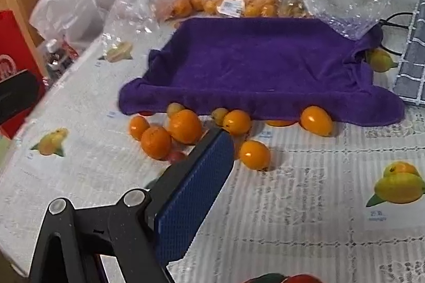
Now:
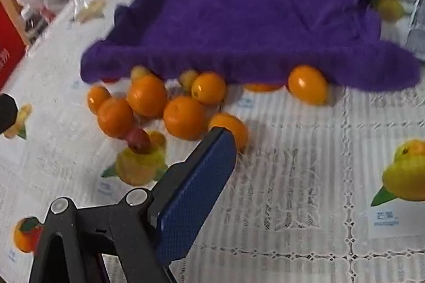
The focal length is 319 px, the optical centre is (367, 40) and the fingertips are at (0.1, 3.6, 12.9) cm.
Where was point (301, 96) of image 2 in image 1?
[311, 129]
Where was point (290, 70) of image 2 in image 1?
[302, 110]
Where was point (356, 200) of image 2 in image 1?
[354, 203]
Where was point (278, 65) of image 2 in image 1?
[292, 105]
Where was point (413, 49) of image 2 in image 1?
[399, 93]
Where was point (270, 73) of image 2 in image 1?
[285, 111]
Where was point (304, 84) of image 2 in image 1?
[313, 120]
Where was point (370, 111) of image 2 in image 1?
[365, 141]
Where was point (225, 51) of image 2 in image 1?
[248, 93]
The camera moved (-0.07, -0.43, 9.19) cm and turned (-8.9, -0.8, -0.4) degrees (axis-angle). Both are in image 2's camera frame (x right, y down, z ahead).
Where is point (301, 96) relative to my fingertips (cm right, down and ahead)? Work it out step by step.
Same point in image 1: (311, 129)
Lens distortion: too large to triangulate
Depth ≈ 28.8 cm
Right of the camera ≈ -6.1 cm
Down from the camera ≈ 5.2 cm
Offset = (right, down, depth) - fingertips = (-6.1, 5.2, 28.8) - (0.1, 3.6, 12.9) = (-6.2, 1.6, 15.9) cm
Between the fingers? no
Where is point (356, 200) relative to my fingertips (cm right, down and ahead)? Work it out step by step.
Same point in image 1: (354, 203)
Lens distortion: too large to triangulate
Depth ≈ 22.1 cm
Right of the camera ≈ -0.9 cm
Down from the camera ≈ 12.2 cm
Offset = (right, down, depth) - fingertips = (-0.9, 12.2, 22.1) - (0.1, 3.6, 12.9) = (-1.0, 8.6, 9.2) cm
Between the fingers? no
